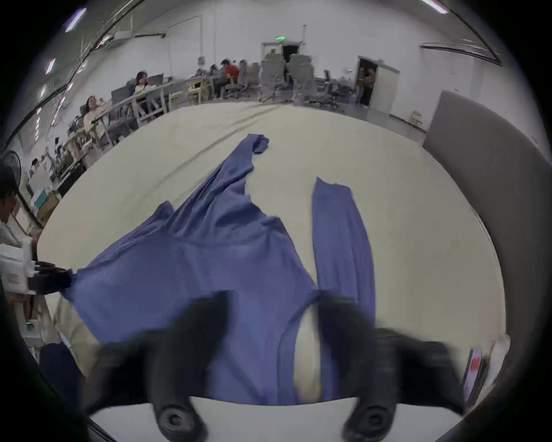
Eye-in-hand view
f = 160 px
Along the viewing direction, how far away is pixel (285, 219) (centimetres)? 28.5 centimetres
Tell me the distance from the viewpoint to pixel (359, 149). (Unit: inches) 20.1 inches
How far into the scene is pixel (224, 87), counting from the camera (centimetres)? 347.5 centimetres
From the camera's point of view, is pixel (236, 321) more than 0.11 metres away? Yes
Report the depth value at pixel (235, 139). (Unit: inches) 19.5 inches
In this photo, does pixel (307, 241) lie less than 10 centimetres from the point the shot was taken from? No
